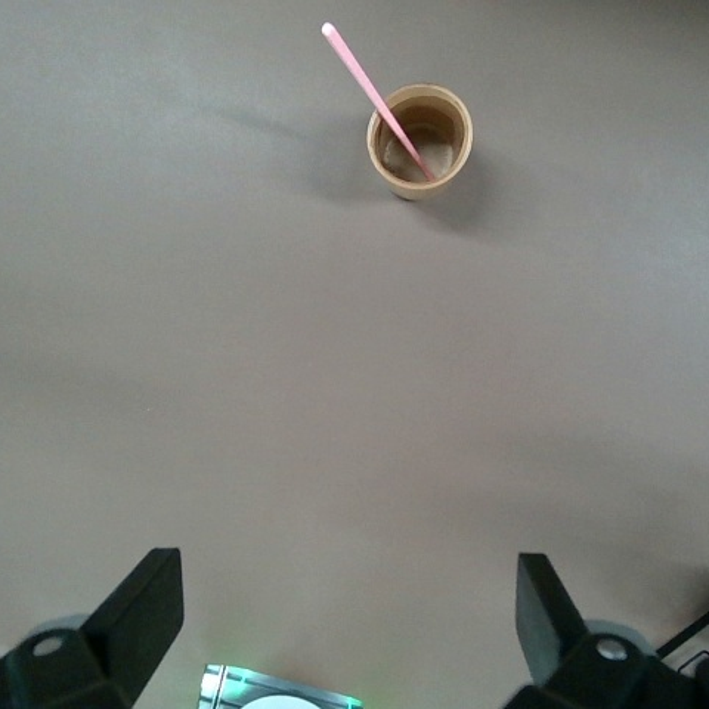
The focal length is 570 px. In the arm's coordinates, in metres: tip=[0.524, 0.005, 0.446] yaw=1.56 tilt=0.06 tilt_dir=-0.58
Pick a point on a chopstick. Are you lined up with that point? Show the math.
Chopstick: pixel (377, 101)
Where the gripper would land: (391, 343)
Error right in the image ≈ -0.003 m
Error up in the image ≈ 0.204 m
Image right, in the arm's axes = (cos(yaw), sin(yaw)) = (cos(1.56), sin(1.56)) = (0.011, 1.000)
Image up, in the arm's axes = (-sin(yaw), cos(yaw)) = (-1.000, 0.011)
Move = error right × image right + error up × image up = -0.003 × (0.011, 1.000) + 0.204 × (-1.000, 0.011) = (-0.204, -0.001) m
New position = tip + move = (0.524, 0.005) + (-0.204, -0.001) = (0.320, 0.004) m
Distance to move = √((-0.204)² + (-0.001)²) = 0.204 m
Lined up (within 0.02 m)? 0.204 ≥ 0.02, so no
